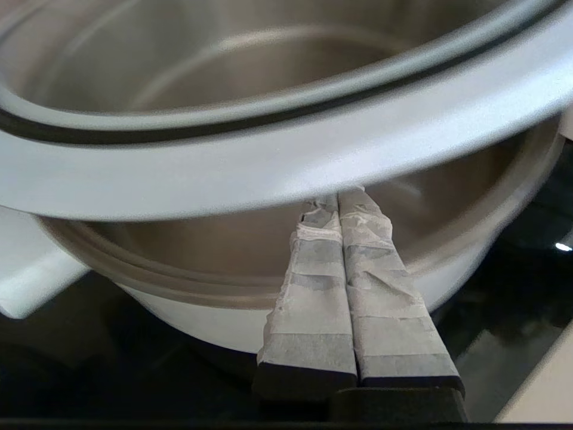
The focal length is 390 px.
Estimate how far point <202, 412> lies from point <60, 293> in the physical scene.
14.0 cm
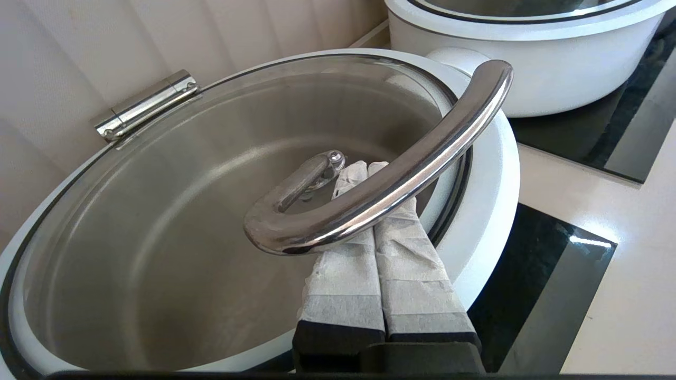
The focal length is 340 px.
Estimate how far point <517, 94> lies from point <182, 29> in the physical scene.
39.0 cm
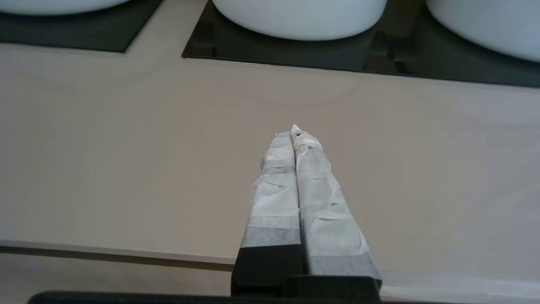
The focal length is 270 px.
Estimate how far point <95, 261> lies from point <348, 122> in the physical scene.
27.7 cm
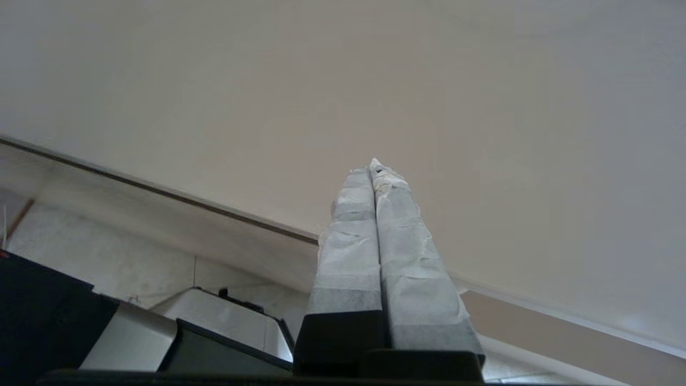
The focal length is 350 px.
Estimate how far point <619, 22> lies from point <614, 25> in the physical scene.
0.4 cm
